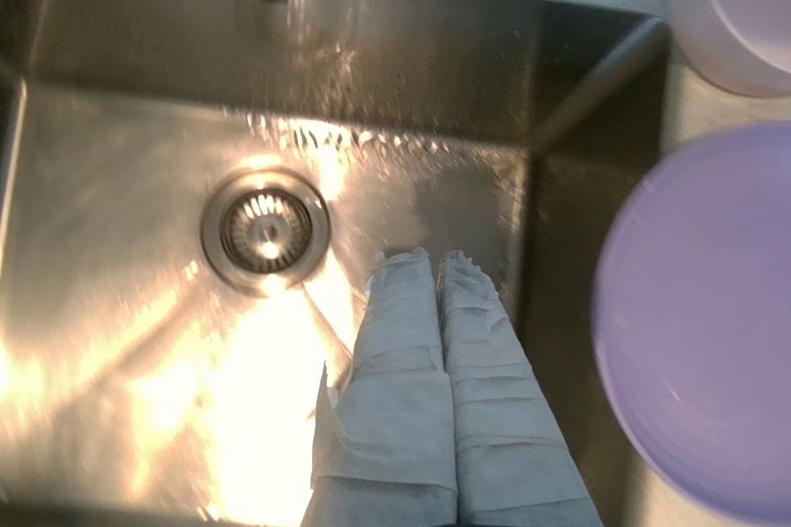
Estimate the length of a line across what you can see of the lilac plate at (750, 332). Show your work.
True size ≈ 20.2 cm
Endpoints: (750, 125), (750, 521)
Size in the image = 521 - 125 = 396 px
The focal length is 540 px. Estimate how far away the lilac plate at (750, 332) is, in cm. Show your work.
Depth = focal length * true size / size in the image = 540 * 20.2 / 396 = 27.5 cm
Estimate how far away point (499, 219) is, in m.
0.512
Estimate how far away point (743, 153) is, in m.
0.276
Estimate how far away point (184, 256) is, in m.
0.494
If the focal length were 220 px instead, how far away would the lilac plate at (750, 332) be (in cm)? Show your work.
Depth = focal length * true size / size in the image = 220 * 20.2 / 396 = 11.2 cm
